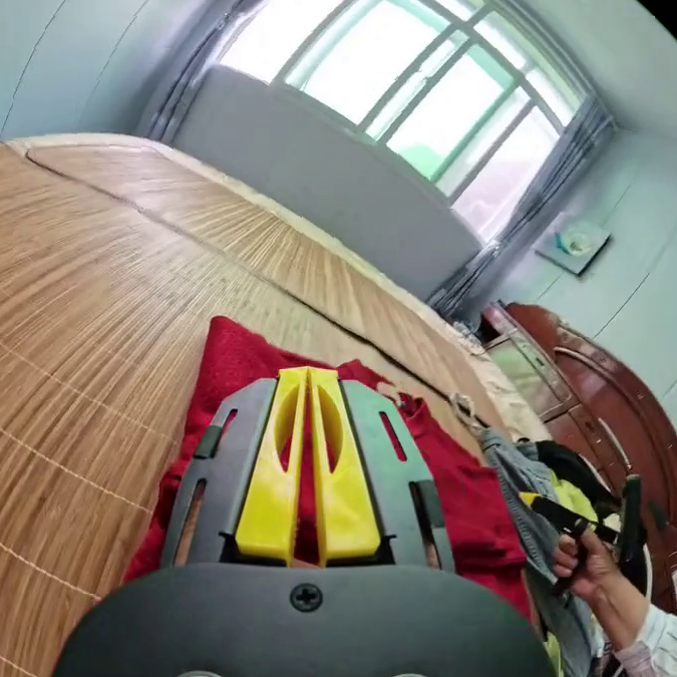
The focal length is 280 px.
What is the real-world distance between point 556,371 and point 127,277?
1945 millimetres

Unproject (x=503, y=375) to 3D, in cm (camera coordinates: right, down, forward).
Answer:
(103.4, 20.0, 159.5)

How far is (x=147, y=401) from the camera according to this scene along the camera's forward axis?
0.211 metres

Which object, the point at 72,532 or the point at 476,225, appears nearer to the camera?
the point at 72,532

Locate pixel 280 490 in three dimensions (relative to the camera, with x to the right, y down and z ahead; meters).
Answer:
(-0.015, 0.041, 0.067)

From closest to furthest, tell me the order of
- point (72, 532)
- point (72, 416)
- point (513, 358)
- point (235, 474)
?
point (235, 474)
point (72, 532)
point (72, 416)
point (513, 358)

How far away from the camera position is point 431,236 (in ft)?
7.701

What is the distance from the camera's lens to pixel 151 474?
0.167m

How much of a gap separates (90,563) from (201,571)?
0.158 meters

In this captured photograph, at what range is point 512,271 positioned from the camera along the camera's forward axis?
2412mm

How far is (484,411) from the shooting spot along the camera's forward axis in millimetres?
934

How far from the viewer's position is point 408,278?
2525 millimetres

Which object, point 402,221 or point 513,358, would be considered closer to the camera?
point 513,358

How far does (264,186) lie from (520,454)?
2.308 m

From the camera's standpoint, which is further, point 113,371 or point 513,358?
point 513,358

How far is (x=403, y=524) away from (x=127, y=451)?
0.211 metres

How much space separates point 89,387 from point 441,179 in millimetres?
2735

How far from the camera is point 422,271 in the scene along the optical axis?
2502 millimetres

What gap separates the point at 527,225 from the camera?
218.5 cm

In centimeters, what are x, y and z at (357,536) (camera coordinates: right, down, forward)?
(0.6, 4.8, 5.8)

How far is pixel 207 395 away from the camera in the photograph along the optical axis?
225 mm

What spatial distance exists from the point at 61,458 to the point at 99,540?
6.6cm

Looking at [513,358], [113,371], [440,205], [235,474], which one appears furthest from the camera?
[440,205]
